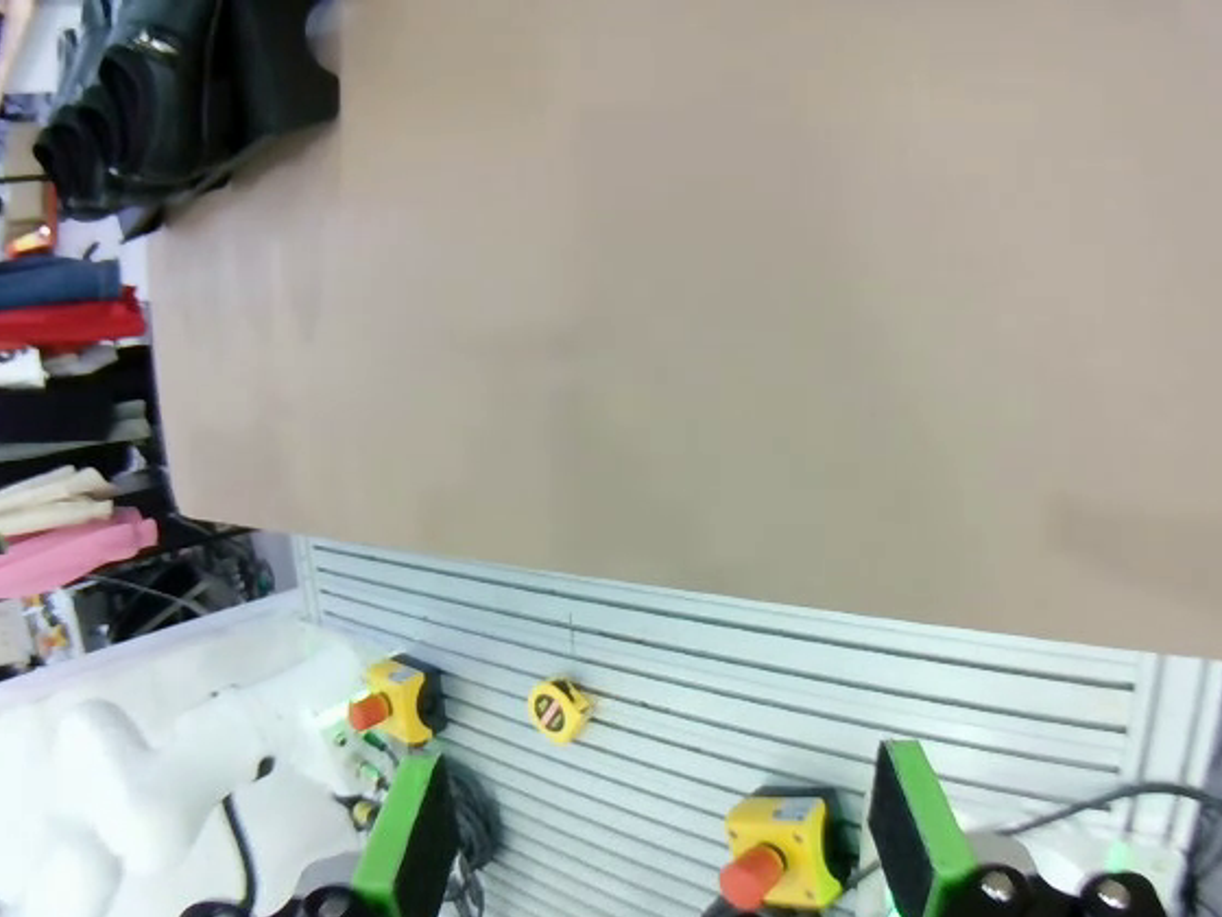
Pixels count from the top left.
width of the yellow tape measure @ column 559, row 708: 2.3 in
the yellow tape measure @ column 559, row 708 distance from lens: 28.7 in
